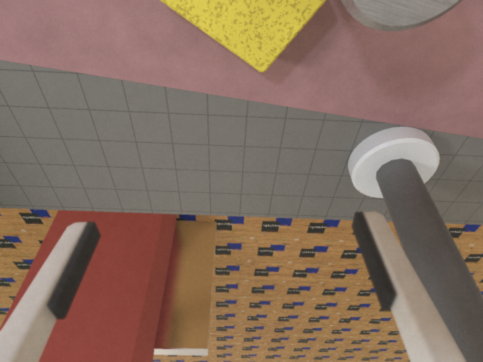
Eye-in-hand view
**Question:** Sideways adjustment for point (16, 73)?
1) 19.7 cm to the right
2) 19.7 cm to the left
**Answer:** 2

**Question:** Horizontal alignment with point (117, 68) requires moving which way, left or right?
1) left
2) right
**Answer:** 1

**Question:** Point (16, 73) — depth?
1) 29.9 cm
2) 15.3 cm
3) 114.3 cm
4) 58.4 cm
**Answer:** 1

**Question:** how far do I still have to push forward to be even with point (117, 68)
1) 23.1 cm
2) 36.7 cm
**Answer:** 1

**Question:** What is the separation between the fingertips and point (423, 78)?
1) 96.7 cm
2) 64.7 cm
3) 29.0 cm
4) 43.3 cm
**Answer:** 3

